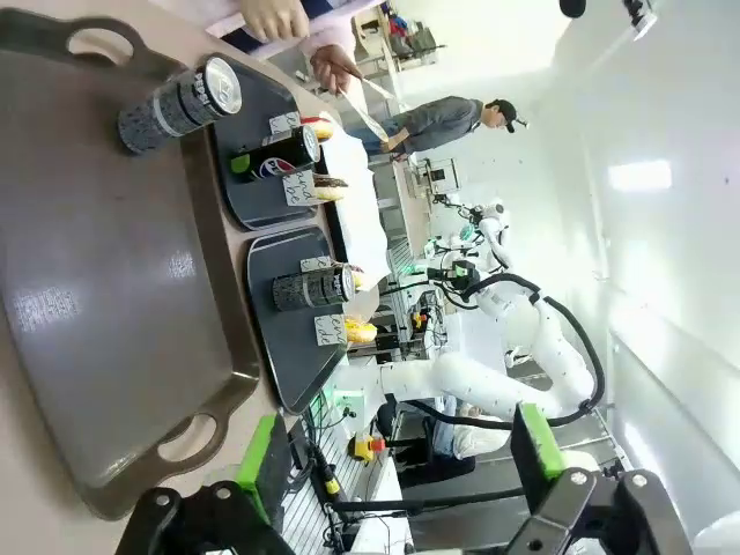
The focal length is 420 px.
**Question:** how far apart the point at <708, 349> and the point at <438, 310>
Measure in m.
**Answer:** 2.08

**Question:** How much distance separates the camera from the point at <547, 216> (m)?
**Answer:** 4.11

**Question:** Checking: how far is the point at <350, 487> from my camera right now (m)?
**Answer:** 1.15

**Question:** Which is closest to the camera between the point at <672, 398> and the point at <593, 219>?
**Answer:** point at <672, 398>

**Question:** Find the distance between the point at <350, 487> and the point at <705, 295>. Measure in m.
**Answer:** 2.38

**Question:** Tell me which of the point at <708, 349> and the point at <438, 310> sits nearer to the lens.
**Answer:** point at <708, 349>

